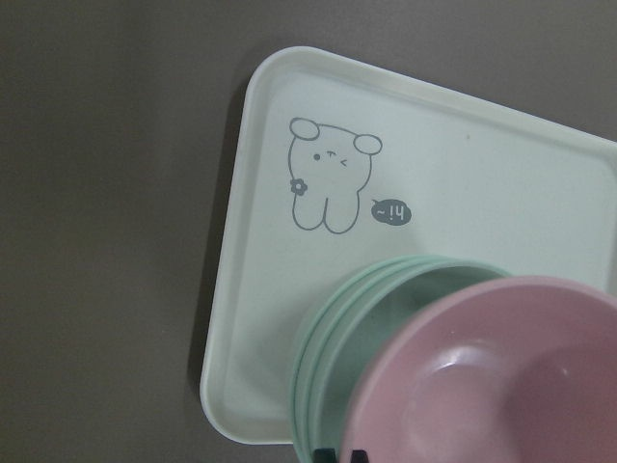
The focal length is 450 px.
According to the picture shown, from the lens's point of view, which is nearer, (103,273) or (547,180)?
(103,273)

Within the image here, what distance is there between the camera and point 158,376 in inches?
9.56

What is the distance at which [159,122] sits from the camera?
0.23 m

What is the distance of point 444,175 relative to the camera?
293 millimetres

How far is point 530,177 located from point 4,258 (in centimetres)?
32.4

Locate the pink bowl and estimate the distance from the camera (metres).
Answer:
(502, 387), 0.220 metres

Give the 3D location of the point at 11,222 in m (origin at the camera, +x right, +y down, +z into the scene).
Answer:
(-0.144, -0.006, 0.216)

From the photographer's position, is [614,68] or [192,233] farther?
[614,68]

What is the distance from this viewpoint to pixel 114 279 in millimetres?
233

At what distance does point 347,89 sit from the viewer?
0.27 meters

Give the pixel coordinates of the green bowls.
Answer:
(357, 318)

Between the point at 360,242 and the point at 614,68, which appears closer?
the point at 360,242

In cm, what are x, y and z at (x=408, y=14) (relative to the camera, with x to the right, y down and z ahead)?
(6.2, -13.6, 27.9)

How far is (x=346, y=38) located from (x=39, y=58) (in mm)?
164

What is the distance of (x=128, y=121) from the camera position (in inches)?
9.06

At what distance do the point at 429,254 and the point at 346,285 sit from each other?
0.215 ft

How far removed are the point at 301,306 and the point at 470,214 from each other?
5.17 inches

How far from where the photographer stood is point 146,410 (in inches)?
9.52

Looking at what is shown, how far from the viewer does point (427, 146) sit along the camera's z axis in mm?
287
